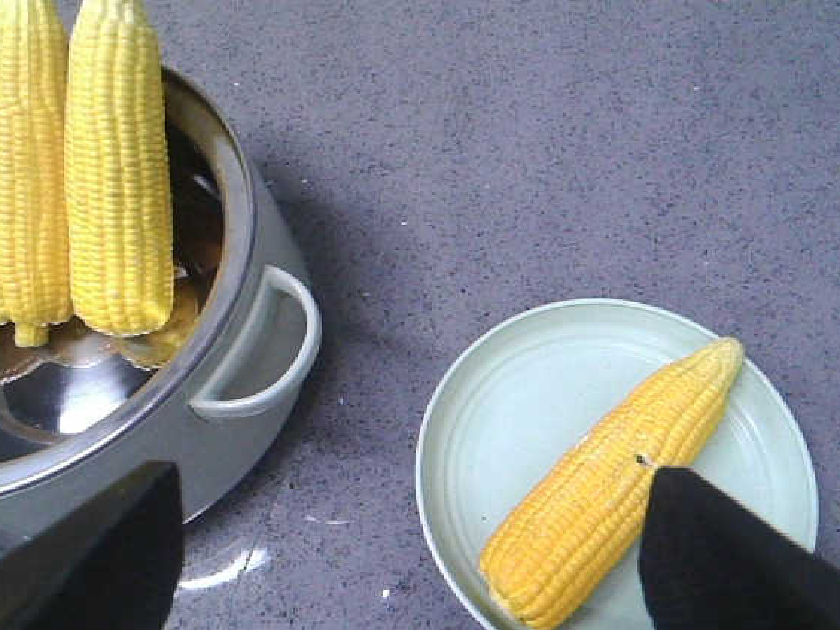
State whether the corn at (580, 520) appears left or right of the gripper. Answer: right
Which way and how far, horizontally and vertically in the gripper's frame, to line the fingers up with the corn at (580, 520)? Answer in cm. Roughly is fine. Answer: right by 8 cm and down by 13 cm
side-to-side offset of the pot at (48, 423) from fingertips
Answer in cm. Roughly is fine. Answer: left by 20 cm
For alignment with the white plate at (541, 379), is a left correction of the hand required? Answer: no
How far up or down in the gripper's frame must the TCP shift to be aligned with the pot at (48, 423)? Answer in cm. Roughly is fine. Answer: down by 12 cm
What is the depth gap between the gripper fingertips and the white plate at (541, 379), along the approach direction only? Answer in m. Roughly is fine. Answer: 0.28 m
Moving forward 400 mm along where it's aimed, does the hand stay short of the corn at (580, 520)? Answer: no
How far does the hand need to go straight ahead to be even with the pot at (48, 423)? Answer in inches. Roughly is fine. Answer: 10 in
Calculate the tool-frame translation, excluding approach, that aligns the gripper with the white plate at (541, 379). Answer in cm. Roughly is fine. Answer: right by 7 cm and down by 10 cm
